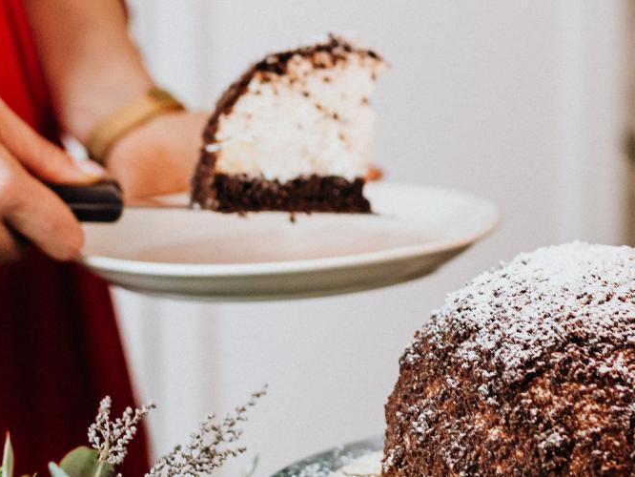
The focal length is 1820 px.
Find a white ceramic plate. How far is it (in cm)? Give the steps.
Position in the image: (287, 244)
Edge pixels: (86, 262), (492, 230)
Span in pixels = √((492 − 86)² + (262 − 230)²) = 407 px
True span ≈ 21.1 cm
Depth = focal length × true span ÷ span in pixels = 1820 × 21.1 ÷ 407 = 94.4 cm
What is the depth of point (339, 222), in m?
0.981
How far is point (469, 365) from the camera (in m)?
0.696
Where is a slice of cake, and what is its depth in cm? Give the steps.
Position in the image: (292, 134)
Edge pixels: (210, 210), (378, 55)
Span in pixels = √((378 − 210)² + (210 − 55)²) = 229 px
True span ≈ 12.7 cm
Depth = focal length × true span ÷ span in pixels = 1820 × 12.7 ÷ 229 = 100.9 cm
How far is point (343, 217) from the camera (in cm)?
98.6
